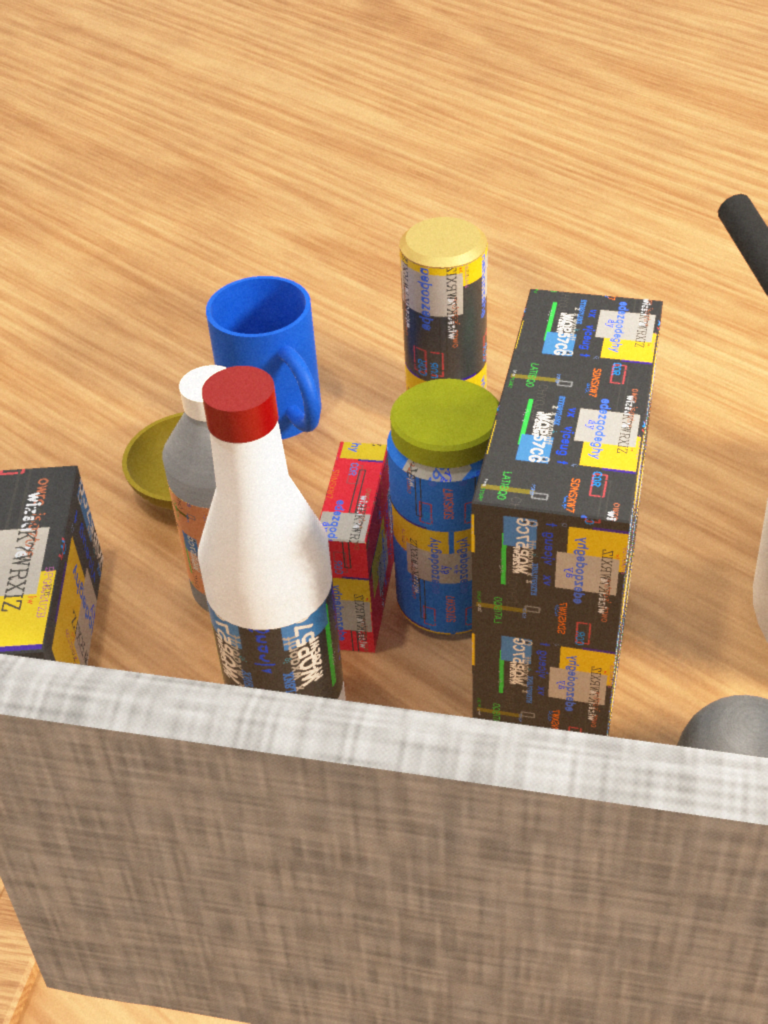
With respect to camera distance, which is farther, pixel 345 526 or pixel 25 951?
pixel 345 526

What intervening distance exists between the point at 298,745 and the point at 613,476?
0.764ft

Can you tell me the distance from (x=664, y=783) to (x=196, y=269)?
2.515 ft

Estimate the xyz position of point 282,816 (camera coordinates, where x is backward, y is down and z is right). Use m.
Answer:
(-0.371, 0.085, -0.028)

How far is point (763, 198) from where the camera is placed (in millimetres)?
1059

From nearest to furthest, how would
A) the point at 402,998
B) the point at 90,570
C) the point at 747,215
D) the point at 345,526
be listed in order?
the point at 402,998, the point at 345,526, the point at 90,570, the point at 747,215

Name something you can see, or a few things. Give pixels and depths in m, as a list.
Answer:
- box [359,541]: 0.678 m
- mug [270,349]: 0.823 m

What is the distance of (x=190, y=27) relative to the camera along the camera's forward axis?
134.6 cm

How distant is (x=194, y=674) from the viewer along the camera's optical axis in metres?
0.734

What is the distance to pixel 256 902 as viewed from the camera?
40.5 cm

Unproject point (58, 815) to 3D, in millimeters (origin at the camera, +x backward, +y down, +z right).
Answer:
(-394, 90, -97)

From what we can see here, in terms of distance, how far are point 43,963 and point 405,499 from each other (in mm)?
301

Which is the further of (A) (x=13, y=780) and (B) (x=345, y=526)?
(B) (x=345, y=526)

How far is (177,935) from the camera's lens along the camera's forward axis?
429mm

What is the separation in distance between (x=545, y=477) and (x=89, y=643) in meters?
0.326

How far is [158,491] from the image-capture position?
2.743ft

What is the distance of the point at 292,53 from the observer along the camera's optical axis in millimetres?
1292

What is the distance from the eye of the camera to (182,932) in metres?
0.427
